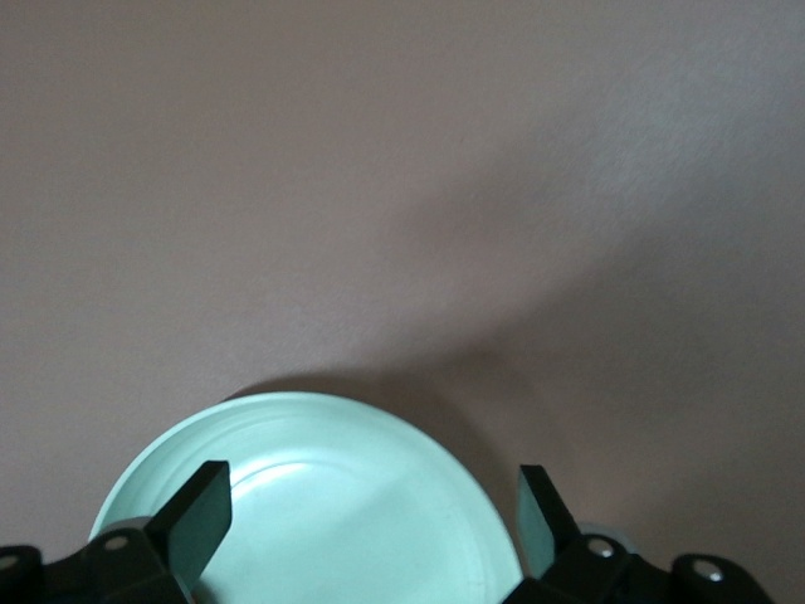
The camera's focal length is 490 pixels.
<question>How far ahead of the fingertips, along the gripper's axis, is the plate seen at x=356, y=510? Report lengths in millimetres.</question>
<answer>60 millimetres</answer>
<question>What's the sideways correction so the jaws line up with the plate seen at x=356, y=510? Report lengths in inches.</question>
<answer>0.5 inches left</answer>
